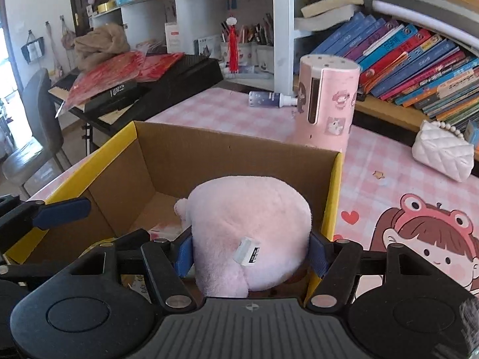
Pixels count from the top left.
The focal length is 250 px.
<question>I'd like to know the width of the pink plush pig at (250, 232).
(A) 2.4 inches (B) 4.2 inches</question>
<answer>A</answer>
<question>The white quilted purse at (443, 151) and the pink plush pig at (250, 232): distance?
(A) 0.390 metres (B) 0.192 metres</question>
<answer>A</answer>
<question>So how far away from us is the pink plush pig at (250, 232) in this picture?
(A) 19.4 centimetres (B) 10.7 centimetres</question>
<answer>B</answer>
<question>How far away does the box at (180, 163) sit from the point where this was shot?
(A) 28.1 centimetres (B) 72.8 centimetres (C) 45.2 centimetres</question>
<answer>A</answer>
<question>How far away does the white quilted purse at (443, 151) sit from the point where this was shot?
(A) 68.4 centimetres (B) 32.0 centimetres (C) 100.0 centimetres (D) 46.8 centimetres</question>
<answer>B</answer>
